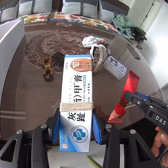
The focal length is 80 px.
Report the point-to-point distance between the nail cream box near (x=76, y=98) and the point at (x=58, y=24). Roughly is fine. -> Roughly 0.55m.
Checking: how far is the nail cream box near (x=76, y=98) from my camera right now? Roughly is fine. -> Roughly 0.11m.
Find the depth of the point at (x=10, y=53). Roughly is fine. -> Roughly 0.20m.
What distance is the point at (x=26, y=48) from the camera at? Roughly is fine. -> Roughly 0.26m.
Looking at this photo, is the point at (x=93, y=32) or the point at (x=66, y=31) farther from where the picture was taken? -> The point at (x=93, y=32).
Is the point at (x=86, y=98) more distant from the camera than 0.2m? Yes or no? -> No.
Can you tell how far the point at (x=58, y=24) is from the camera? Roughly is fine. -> Roughly 0.44m.
